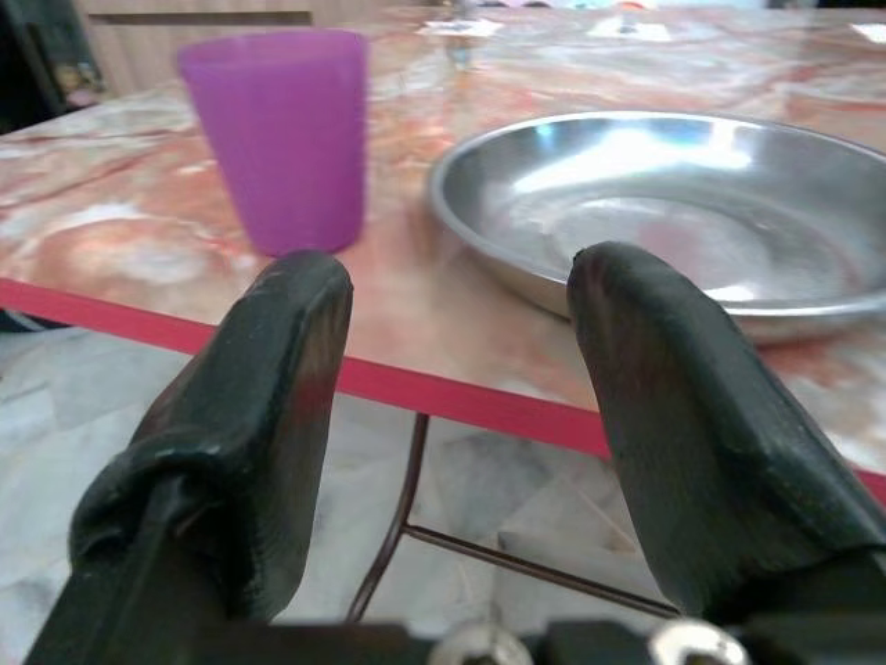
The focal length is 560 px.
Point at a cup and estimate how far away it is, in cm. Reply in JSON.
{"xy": [278, 97], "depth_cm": 19.1}
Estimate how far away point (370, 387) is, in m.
0.192
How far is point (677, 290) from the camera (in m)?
0.074
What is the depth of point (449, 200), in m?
0.229
